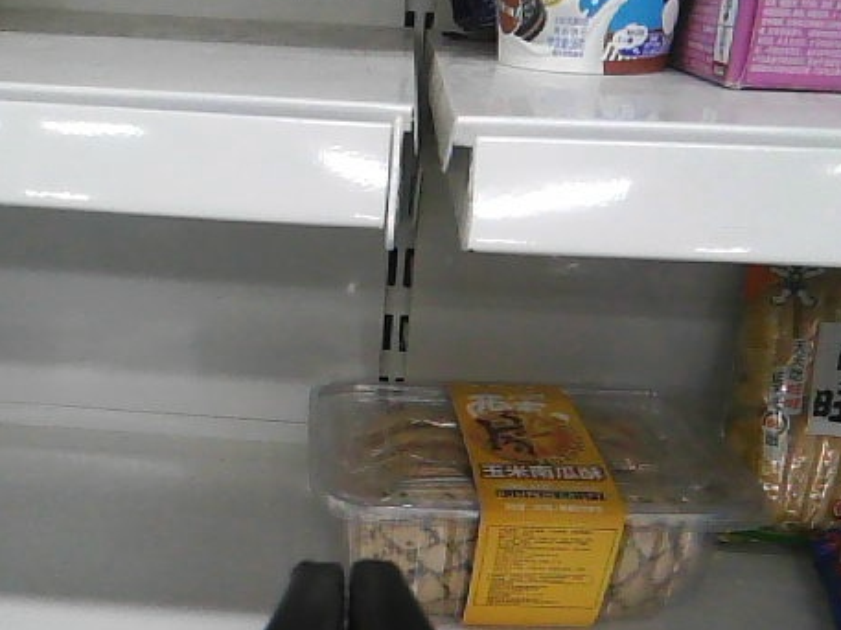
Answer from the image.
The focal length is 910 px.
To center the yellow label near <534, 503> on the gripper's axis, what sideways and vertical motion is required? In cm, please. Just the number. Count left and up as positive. (-9.7, -14.2)
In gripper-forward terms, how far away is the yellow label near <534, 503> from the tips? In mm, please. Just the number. 303
